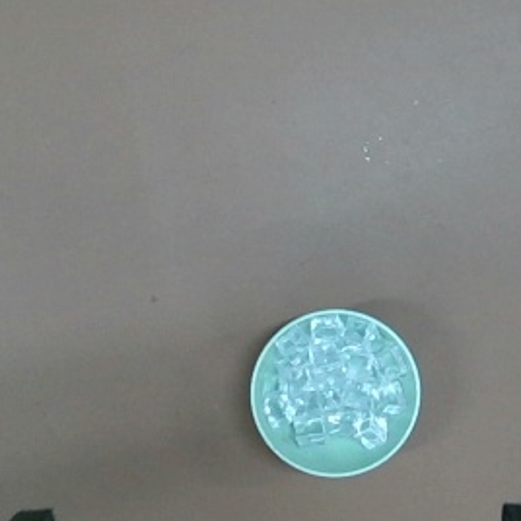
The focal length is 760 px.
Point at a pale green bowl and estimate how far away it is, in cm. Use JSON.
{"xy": [337, 457], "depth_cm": 61.1}
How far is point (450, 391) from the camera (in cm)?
64.8
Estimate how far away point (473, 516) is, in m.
0.65
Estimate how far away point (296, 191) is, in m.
0.64
